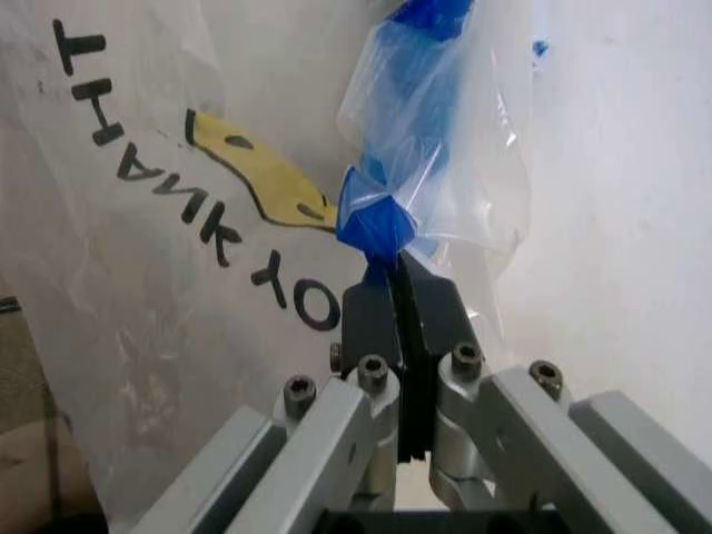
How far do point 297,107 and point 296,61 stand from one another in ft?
0.113

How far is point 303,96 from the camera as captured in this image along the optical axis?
37.7cm

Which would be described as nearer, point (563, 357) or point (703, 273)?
point (703, 273)

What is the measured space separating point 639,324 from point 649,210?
8.1 centimetres

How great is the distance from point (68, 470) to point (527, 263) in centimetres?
49.4

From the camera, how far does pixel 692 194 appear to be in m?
0.296

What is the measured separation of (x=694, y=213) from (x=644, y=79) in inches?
3.72

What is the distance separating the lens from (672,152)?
296mm

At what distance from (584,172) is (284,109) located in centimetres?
29.9

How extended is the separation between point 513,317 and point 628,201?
131 millimetres

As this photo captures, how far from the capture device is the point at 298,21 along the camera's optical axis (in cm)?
34.8

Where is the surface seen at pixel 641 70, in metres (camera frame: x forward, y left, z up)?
(0.293, -0.240, 0.123)

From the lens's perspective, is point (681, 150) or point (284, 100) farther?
point (284, 100)

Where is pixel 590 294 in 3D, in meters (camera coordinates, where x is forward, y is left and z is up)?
(0.349, -0.234, -0.019)

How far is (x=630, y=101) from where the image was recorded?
0.988 ft

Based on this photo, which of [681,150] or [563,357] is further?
[563,357]

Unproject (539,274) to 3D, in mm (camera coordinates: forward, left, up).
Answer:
(366, -192, -4)

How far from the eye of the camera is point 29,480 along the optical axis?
337 millimetres

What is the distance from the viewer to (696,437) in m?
0.335

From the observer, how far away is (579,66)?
12.27 inches

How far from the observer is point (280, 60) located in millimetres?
365
